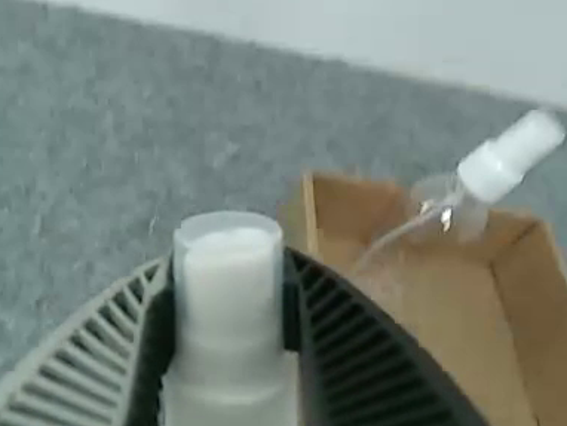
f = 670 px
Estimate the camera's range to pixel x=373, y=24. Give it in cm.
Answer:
57 centimeters
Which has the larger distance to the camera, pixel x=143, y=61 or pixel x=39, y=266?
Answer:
pixel x=143, y=61
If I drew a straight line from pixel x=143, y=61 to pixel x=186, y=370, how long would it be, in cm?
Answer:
39 centimeters
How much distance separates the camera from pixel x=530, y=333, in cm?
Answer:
43 centimeters
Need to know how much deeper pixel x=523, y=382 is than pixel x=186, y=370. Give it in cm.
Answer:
30 centimeters
